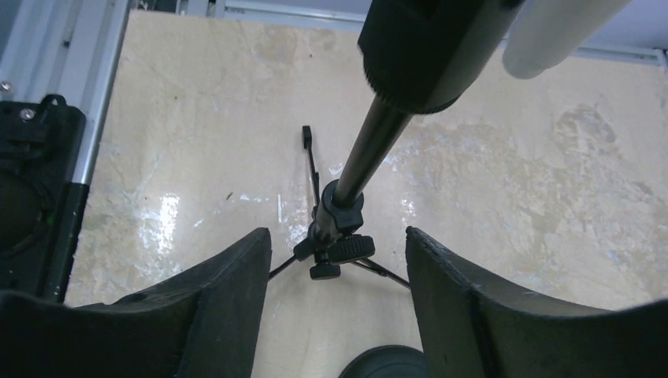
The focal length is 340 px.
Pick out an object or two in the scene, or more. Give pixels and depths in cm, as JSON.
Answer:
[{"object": "small black tripod stand", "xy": [339, 213], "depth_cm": 14.8}]

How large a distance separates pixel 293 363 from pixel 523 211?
10.28 inches

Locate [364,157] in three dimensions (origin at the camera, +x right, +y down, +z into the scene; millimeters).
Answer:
(7, -11, 107)

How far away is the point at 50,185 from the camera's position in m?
0.273

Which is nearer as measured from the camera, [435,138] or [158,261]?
[158,261]

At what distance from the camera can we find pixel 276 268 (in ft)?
0.953

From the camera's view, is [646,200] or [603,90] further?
[603,90]

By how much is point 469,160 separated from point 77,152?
14.30 inches

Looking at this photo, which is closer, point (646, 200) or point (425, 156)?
point (425, 156)

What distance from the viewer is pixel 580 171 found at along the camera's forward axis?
369 millimetres

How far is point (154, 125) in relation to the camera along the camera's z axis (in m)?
0.312

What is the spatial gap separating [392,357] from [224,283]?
225mm

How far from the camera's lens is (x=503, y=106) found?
379 mm

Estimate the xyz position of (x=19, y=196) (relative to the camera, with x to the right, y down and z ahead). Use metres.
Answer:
(-0.234, 0.002, 0.246)

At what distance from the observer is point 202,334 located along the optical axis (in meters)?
0.075

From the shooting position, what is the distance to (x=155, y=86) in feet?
1.065

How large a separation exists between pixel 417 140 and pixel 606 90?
26.2 centimetres

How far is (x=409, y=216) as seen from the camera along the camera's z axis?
0.323 metres
